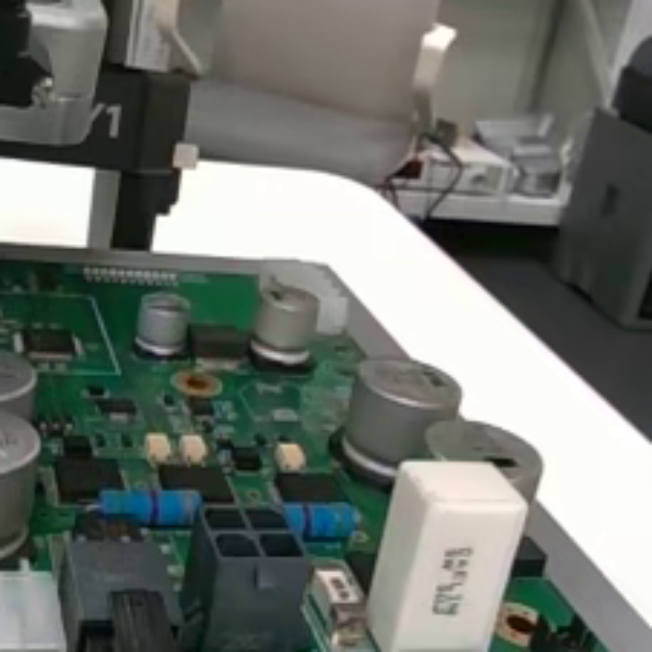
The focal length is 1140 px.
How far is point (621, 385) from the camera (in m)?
2.44
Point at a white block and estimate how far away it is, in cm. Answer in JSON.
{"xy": [445, 561], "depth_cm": 14.1}
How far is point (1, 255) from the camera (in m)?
0.26
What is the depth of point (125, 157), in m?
0.25
